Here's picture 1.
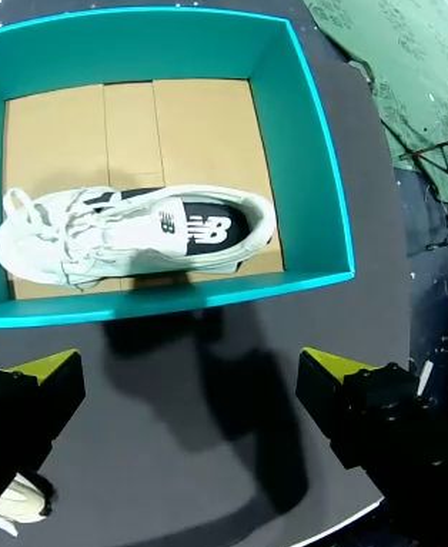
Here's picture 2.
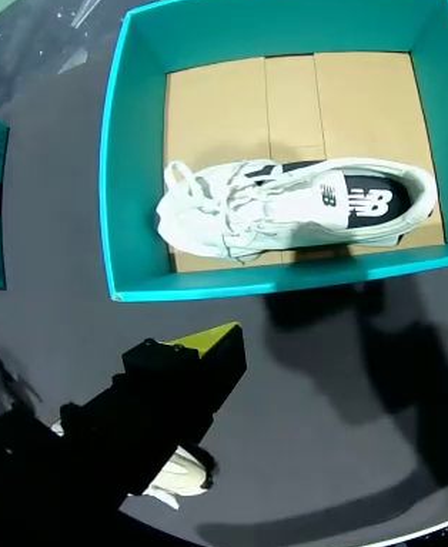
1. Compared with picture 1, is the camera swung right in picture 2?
no
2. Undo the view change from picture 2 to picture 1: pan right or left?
left
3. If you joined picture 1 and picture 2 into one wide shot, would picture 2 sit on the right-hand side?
no
